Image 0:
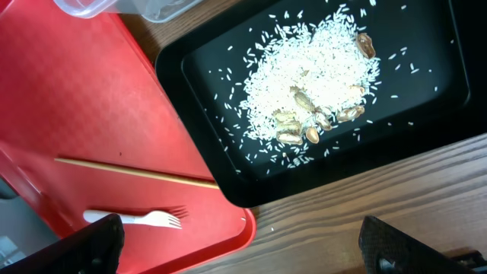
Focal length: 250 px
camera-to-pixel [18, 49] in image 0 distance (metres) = 0.295
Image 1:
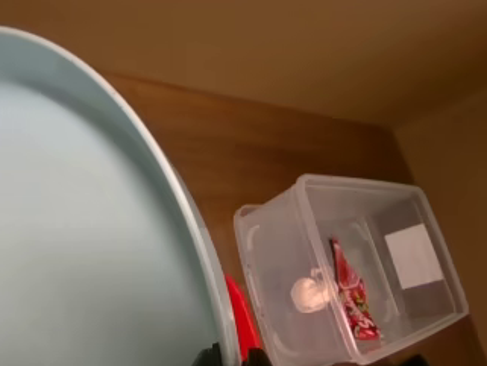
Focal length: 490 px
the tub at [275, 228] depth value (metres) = 0.474
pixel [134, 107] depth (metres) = 0.498
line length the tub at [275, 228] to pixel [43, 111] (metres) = 0.373
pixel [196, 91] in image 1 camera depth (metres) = 0.584
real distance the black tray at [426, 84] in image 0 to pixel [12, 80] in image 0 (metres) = 0.476
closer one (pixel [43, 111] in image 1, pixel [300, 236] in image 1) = pixel [43, 111] in image 1
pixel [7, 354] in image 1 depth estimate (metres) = 0.109
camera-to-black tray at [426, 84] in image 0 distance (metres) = 0.234
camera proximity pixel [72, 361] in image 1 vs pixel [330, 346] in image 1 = pixel [72, 361] in image 1
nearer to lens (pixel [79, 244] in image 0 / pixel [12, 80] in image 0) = pixel [79, 244] in image 0
